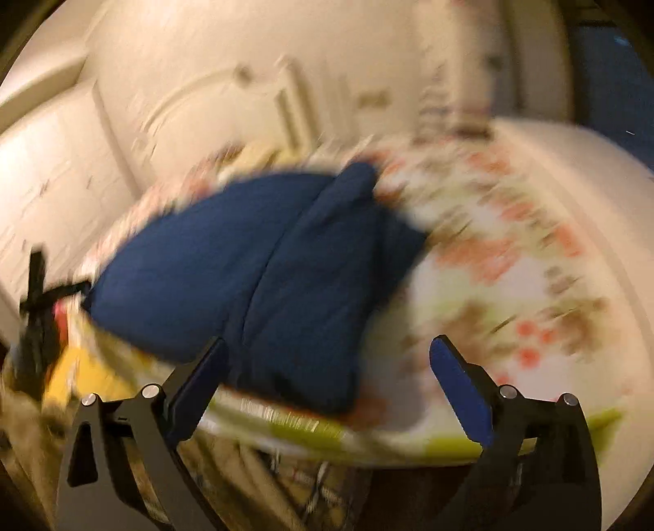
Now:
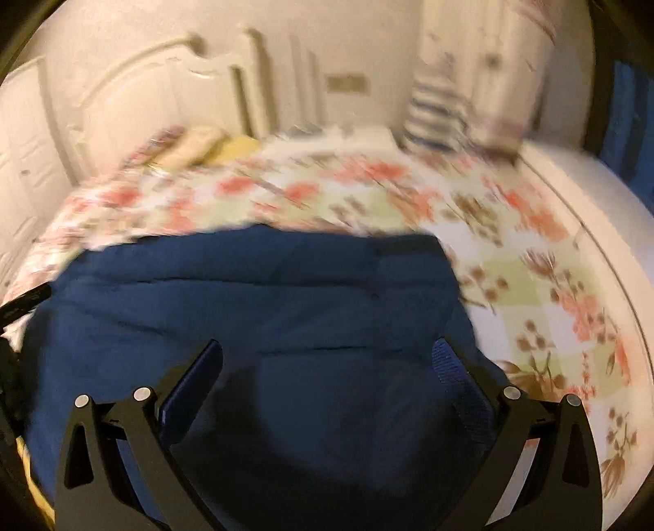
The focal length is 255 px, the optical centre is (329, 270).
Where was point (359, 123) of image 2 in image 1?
[386, 133]
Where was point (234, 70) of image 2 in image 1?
[278, 94]
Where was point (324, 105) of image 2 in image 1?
[357, 121]
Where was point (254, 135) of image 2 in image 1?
[301, 150]
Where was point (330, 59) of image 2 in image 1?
[355, 80]
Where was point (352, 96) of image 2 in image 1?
[379, 110]
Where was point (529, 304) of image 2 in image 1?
[458, 206]
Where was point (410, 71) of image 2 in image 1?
[424, 82]
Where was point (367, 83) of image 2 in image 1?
[389, 98]
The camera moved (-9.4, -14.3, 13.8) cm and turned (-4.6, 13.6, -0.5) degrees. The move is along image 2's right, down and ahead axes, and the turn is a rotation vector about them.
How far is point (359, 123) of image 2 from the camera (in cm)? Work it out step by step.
Match in image 1: (386, 133)
Lens distortion: too large to triangulate
Depth by eye ≈ 99.7 cm
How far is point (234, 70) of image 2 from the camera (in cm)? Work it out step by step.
Match in image 1: (278, 94)
Lens distortion: too large to triangulate
Depth by eye ≈ 78.8 cm
